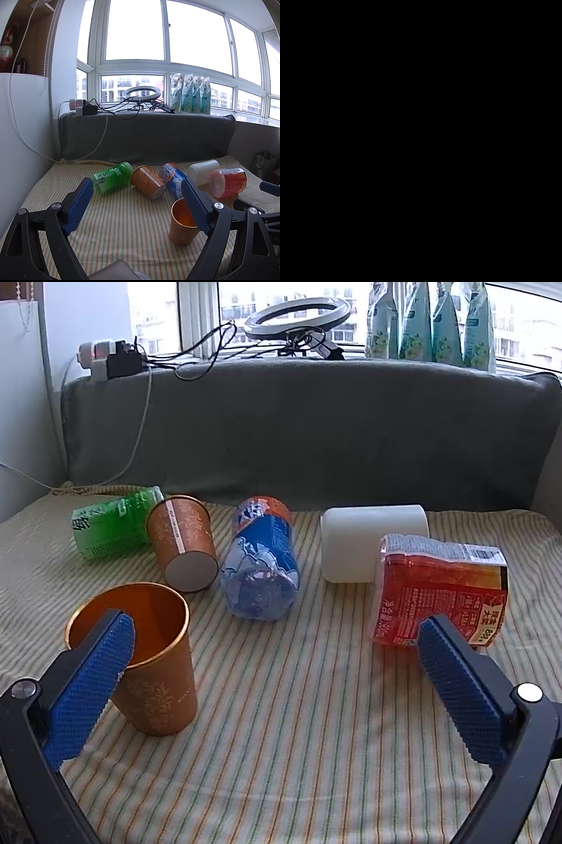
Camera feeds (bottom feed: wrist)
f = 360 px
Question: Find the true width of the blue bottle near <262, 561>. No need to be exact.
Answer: 63 millimetres.

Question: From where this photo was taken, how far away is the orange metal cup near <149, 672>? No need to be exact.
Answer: 167 millimetres.

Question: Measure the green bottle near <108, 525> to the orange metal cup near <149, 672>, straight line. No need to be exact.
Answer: 274 millimetres.

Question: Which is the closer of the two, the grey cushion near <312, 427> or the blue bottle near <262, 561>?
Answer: The blue bottle.

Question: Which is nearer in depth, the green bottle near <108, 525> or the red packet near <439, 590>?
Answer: The red packet.

